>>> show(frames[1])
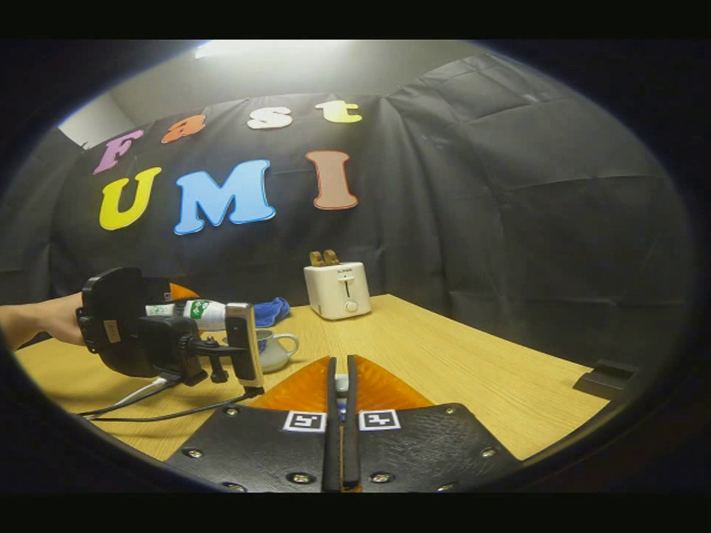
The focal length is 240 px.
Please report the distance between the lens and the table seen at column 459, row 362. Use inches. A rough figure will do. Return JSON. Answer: {"value_in": 10}
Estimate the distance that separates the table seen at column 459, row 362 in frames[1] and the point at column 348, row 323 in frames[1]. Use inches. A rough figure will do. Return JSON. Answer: {"value_in": 12}
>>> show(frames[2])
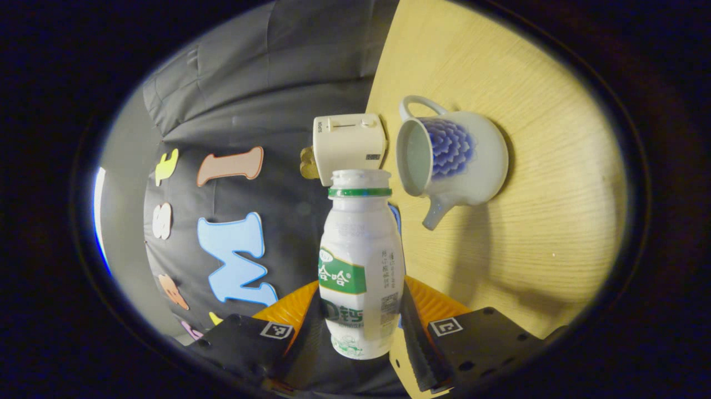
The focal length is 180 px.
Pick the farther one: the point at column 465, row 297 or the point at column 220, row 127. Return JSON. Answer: {"value": "point at column 220, row 127"}
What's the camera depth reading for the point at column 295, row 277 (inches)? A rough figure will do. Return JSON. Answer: {"value_in": 19}
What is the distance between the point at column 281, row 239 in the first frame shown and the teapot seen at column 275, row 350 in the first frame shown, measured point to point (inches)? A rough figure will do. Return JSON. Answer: {"value_in": 20}
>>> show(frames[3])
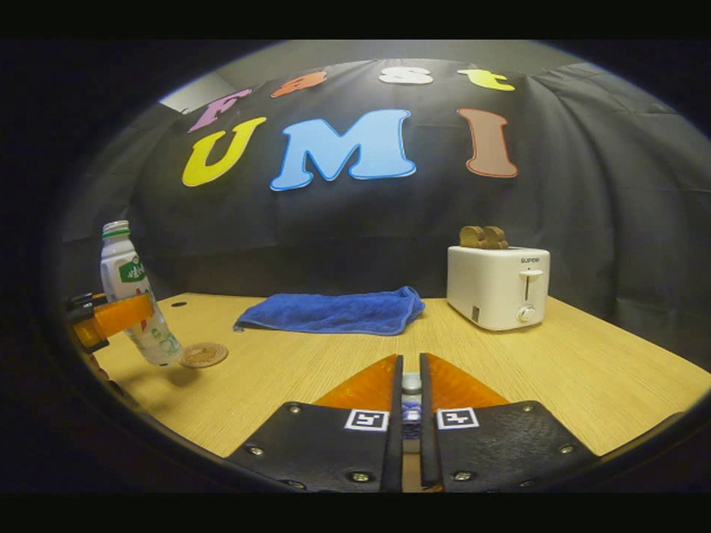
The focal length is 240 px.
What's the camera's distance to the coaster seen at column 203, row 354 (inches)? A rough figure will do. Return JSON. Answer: {"value_in": 11}
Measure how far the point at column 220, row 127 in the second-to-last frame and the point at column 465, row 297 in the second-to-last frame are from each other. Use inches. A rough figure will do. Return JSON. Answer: {"value_in": 39}
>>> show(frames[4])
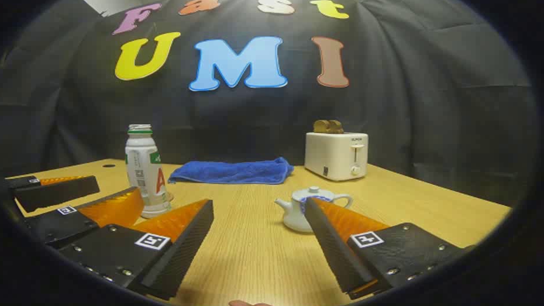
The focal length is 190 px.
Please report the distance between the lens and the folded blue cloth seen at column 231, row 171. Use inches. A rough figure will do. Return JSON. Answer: {"value_in": 21}
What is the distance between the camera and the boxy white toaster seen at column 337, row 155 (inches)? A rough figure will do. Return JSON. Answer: {"value_in": 19}
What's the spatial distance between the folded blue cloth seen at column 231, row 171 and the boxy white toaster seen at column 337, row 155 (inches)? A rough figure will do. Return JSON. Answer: {"value_in": 12}
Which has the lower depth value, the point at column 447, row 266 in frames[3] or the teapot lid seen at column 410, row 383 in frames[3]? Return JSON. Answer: {"value": "teapot lid seen at column 410, row 383 in frames[3]"}
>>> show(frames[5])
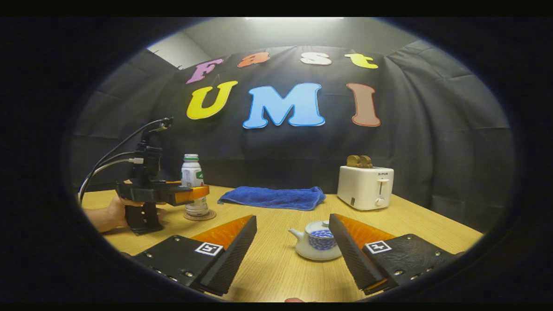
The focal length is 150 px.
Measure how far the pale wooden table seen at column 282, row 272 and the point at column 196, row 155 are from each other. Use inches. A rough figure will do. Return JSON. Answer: {"value_in": 13}
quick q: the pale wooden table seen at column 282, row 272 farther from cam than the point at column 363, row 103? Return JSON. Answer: {"value": false}
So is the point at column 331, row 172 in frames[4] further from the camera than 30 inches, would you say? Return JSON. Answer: {"value": false}
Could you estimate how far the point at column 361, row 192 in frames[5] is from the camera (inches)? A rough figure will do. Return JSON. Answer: {"value_in": 14}
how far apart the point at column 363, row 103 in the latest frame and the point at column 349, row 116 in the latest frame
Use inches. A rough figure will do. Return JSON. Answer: {"value_in": 5}
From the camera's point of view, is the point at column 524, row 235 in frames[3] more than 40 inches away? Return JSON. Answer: {"value": false}
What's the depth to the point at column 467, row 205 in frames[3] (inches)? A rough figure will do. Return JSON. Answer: {"value_in": 20}
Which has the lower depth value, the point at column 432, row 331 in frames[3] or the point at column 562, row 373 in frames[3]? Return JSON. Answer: {"value": "point at column 562, row 373 in frames[3]"}
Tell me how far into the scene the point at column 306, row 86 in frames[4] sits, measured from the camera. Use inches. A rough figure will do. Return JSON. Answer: {"value_in": 26}
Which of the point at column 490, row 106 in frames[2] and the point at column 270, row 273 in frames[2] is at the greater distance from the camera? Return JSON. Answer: {"value": "point at column 270, row 273 in frames[2]"}
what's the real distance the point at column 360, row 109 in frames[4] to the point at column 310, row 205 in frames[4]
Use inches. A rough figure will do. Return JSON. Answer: {"value_in": 28}
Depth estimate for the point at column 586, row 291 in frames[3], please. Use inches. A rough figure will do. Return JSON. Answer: {"value_in": 14}
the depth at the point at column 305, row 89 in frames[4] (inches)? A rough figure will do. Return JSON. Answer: {"value_in": 26}
